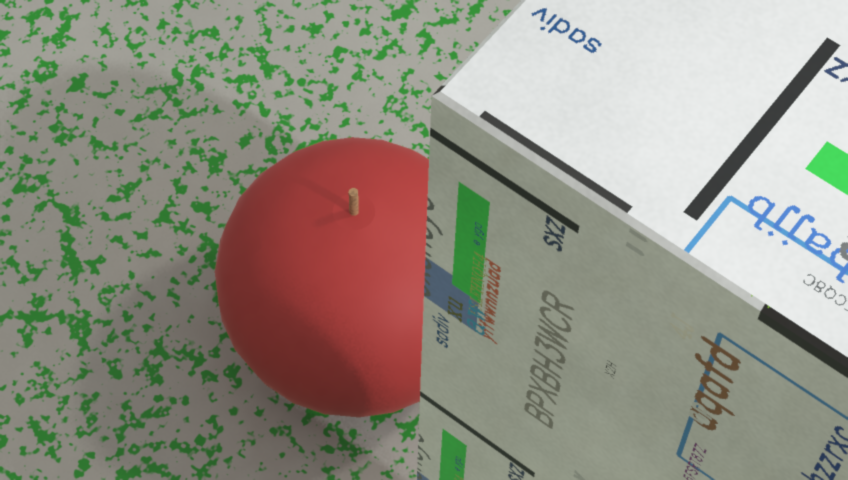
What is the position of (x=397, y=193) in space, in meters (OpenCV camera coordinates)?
(-0.007, -0.013, 0.507)

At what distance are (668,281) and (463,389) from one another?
2.95 inches

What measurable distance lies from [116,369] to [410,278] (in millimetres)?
110

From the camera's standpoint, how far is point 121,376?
0.558m

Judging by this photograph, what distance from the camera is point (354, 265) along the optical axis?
0.496m

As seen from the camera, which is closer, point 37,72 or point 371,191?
point 371,191

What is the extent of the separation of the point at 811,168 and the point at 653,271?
0.023 m

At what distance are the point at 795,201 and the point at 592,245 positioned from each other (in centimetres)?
2.6

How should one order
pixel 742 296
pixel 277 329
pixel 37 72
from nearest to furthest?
pixel 742 296 < pixel 277 329 < pixel 37 72

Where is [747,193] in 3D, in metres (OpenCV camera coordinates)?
(0.039, -0.006, 0.229)

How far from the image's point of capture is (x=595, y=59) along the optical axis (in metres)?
0.238

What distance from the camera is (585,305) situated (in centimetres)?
25.1

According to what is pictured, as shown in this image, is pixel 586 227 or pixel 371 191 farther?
pixel 371 191

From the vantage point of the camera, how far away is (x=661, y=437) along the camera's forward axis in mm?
265

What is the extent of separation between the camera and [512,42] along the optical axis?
0.239 meters

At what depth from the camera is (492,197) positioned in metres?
0.245

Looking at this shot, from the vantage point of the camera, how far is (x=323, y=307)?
19.54 inches

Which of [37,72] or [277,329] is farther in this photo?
[37,72]

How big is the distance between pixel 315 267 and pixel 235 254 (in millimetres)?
27

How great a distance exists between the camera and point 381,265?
19.56 inches

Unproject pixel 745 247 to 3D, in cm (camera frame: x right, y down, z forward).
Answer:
(3.9, 0.1, 22.5)

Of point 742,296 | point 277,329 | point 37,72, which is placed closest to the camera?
point 742,296

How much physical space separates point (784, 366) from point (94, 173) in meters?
0.395
